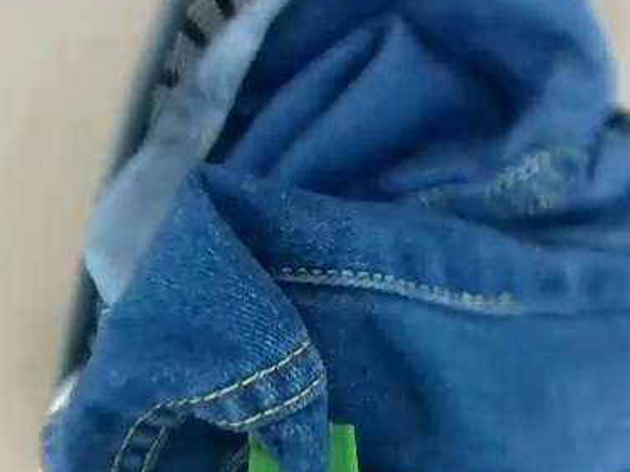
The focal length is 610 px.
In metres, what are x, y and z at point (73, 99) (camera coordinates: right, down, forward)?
(-0.123, -0.072, 0.292)

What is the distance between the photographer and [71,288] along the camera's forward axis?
1.026 ft

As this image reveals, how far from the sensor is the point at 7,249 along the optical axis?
30.5cm

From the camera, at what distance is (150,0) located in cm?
28.5

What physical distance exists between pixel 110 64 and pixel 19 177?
0.076 metres

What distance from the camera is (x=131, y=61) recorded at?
0.291 meters

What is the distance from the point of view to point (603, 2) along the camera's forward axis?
11.79 inches

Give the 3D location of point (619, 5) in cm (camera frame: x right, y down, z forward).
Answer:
(16.8, -13.5, 30.1)

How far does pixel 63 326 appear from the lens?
317 millimetres

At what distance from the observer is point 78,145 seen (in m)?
0.297

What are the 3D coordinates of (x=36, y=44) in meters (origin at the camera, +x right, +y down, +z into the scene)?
(-0.143, -0.102, 0.284)

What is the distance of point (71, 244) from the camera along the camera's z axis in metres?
0.308

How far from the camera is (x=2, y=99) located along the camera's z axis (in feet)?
0.945

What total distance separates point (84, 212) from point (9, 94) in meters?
0.076
